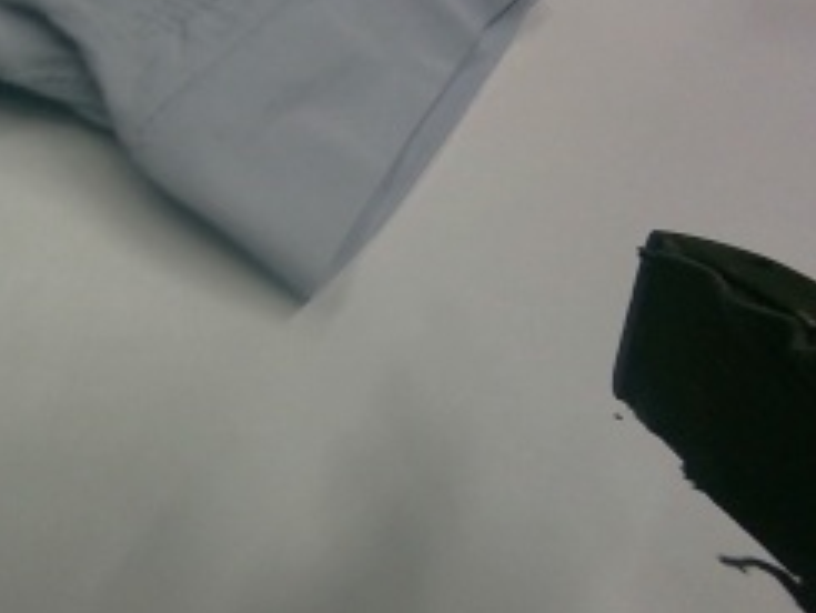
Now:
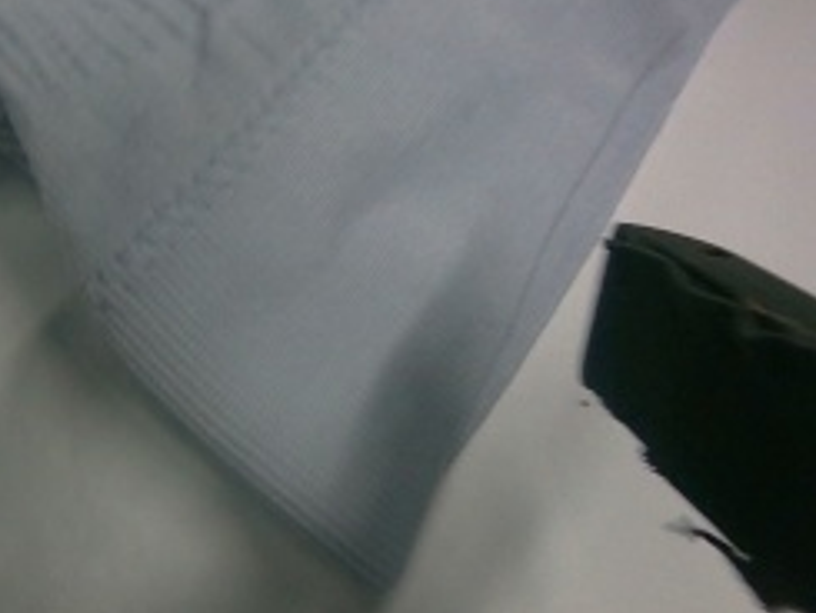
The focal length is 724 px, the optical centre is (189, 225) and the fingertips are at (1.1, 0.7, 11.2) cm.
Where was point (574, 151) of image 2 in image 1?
[418, 101]
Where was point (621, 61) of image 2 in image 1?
[444, 56]
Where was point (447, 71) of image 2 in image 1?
[326, 51]
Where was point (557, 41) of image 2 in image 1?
[397, 43]
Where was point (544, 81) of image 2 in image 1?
[391, 64]
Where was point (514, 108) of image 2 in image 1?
[373, 74]
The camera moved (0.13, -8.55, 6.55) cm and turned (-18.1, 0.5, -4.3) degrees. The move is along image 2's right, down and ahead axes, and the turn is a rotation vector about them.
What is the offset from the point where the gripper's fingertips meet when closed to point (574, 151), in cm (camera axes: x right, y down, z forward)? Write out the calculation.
Same point in image 1: (418, 101)
Lens distortion: small
With the camera's turn undone = (418, 101) rotated by (18.1, -0.5, 4.3) degrees = (454, -136)
Disparity in y = -136 - 151 = -287 px
Pixels from centre = -136 - 225 = -361 px
Depth = (focal length * move down - pixels from centre * move ahead) / disparity = (724 * (-8.55) - (-361) * 6.55) / (-287) = (-6190.2 - (-2364.55)) / (-287) = -3825.65 / (-287) = 13.3 cm
Right of the camera = (x - centre x) * depth / focal length = (574 - 189) * 13.3 / 724 = 7.1 cm
Down from the camera = (y - centre y) * depth / focal length = (151 - 225) * 13.3 / 724 = -1.4 cm
Offset = (right, down, depth) - fingertips = (7.1, -1.4, 13.3) - (1.1, 0.7, 11.2) = (6.0, -2.1, 2.1) cm
Would the fingertips close on that exact spot? no
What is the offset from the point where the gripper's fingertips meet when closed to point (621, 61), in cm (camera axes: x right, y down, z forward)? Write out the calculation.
Same point in image 1: (444, 56)
Lens distortion: small
With the camera's turn undone = (444, 56) rotated by (18.1, -0.5, 4.3) degrees = (493, -189)
Disparity in y = -189 - 61 = -250 px
Pixels from centre = -189 - 225 = -414 px
Depth = (focal length * move down - pixels from centre * move ahead) / disparity = (724 * (-8.55) - (-414) * 6.55) / (-250) = (-6190.2 - (-2711.7)) / (-250) = -3478.5 / (-250) = 13.9 cm
Right of the camera = (x - centre x) * depth / focal length = (621 - 189) * 13.9 / 724 = 8.3 cm
Down from the camera = (y - centre y) * depth / focal length = (61 - 225) * 13.9 / 724 = -3.1 cm
Offset = (right, down, depth) - fingertips = (8.3, -3.1, 13.9) - (1.1, 0.7, 11.2) = (7.2, -3.8, 2.7) cm
Would the fingertips close on that exact spot? no
